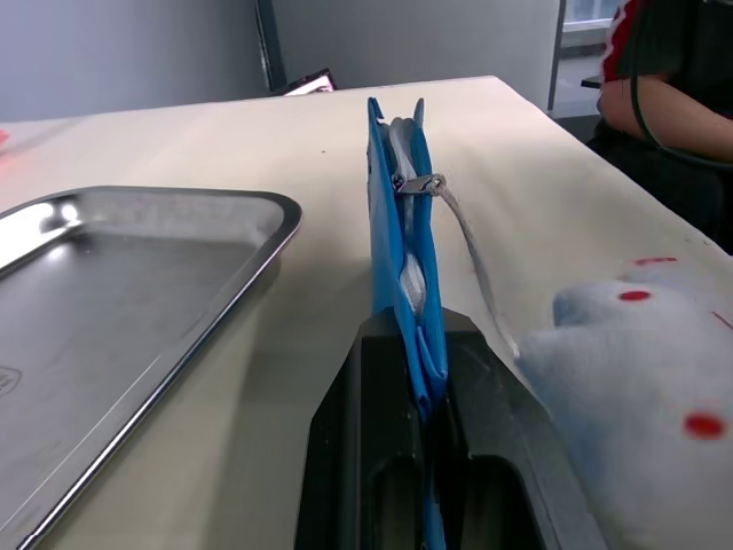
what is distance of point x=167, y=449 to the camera About 15.6 centimeters
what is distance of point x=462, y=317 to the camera About 7.9 centimeters
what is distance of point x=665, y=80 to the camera About 76.4 centimeters
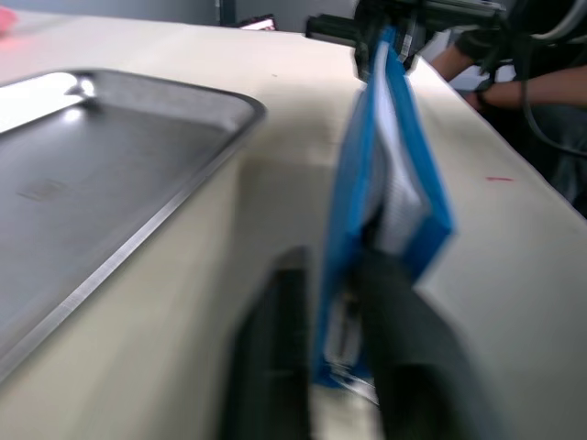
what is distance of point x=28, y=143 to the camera About 27.8 centimeters
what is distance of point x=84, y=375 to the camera About 13.2 centimeters
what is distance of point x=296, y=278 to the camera About 7.8 centimeters
